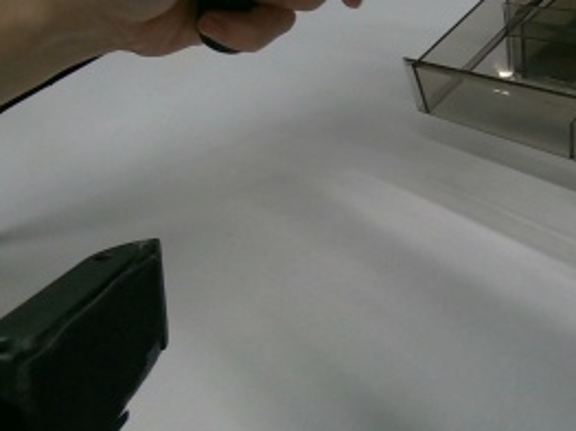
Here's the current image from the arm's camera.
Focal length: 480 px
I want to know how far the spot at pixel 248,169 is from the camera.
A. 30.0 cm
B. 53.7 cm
A
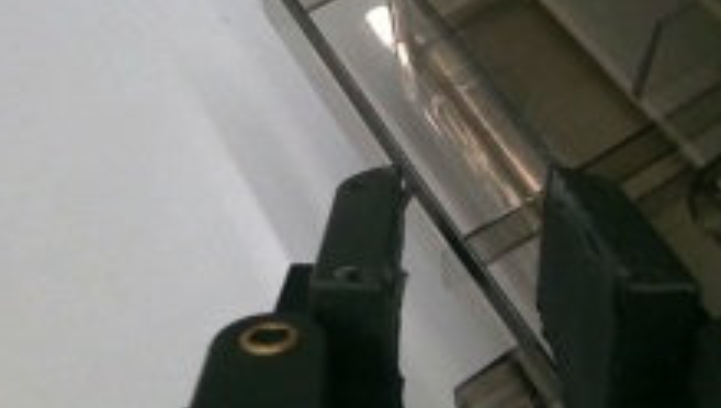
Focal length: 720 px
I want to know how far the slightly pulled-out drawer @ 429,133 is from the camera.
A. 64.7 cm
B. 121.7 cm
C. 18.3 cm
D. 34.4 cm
C
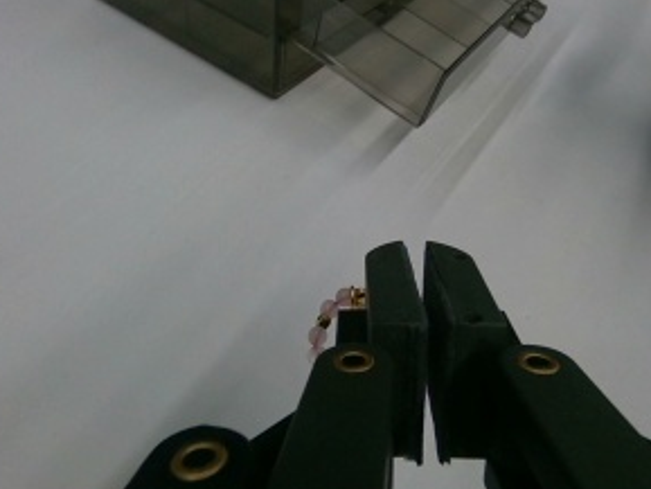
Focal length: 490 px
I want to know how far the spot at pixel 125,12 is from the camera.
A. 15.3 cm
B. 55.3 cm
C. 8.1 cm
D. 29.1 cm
D
